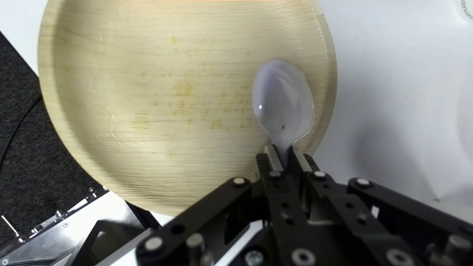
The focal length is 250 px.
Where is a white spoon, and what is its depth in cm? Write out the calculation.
Location: (283, 102)
Endpoints: (260, 123), (311, 95)
Size in pixels = sqrt((311 - 260)**2 + (123 - 95)**2) = 58 px
Actual size ~ 3.9 cm
Distance from the camera = focal length * actual size / size in pixels = 250 * 3.9 / 58 = 16.8 cm
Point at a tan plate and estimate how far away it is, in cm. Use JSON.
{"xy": [152, 62], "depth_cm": 22.6}
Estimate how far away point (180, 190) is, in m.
0.24
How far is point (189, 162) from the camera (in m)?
0.24
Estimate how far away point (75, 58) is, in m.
0.19
